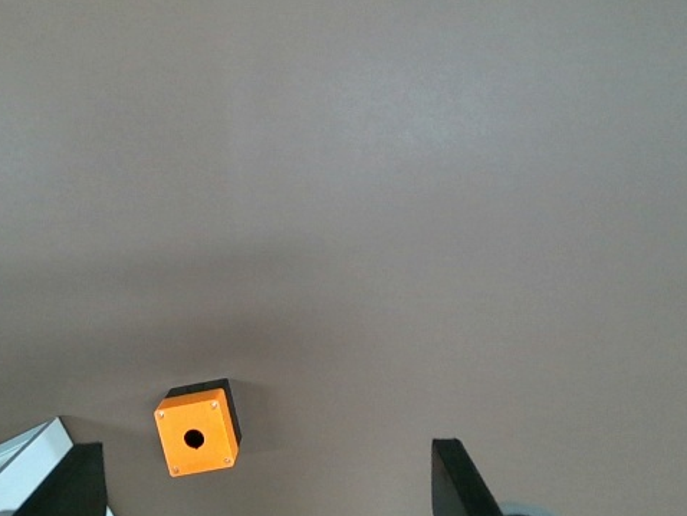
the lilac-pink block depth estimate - not in frame
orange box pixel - (196, 431)
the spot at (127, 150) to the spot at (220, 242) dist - 14.5 centimeters
